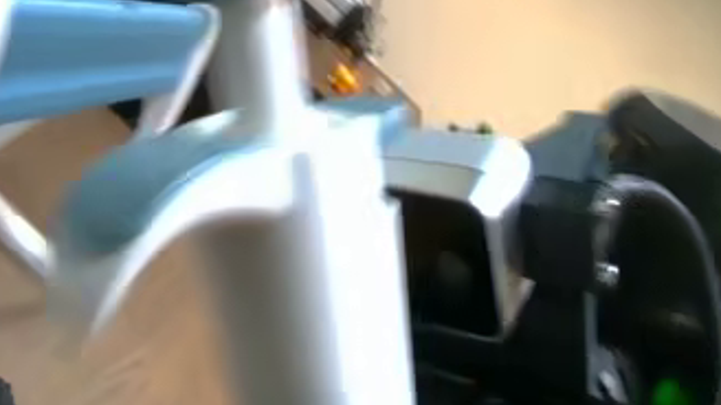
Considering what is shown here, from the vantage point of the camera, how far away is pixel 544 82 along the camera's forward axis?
4.284 m

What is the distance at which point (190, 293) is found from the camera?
79.0 cm

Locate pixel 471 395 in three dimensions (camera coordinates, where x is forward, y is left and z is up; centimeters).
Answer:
(18.6, -2.8, -4.9)

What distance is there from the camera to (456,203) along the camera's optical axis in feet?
0.487

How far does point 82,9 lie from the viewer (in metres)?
0.378

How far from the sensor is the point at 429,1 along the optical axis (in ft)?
13.393

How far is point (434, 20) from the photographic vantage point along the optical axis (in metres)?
4.110

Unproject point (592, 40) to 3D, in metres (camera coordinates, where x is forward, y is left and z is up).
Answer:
(4.239, -1.390, 0.971)

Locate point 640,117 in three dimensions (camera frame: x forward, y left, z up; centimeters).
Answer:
(22.5, -8.9, 2.7)

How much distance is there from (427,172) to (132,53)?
363 mm

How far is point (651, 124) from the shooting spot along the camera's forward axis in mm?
222

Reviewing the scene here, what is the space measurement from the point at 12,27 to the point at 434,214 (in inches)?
10.25

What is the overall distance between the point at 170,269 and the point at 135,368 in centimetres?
17.4

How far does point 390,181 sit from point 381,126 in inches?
0.61

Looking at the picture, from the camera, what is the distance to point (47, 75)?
0.374 m

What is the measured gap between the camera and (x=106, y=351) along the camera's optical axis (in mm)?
624
